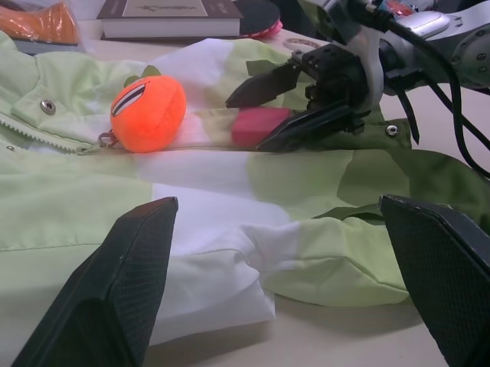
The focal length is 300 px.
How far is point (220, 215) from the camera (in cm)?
17.9
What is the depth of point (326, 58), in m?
0.244
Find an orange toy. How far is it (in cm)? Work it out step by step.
Position in the image: (148, 108)
Edge pixels: (148, 76), (148, 151)
Span in the image = 151 - 76 = 75 px
Real span ≈ 6.2 cm
Distance from the camera = focal length · real span / span in the image = 300 · 6.2 / 75 = 24.8 cm
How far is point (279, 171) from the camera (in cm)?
23.3
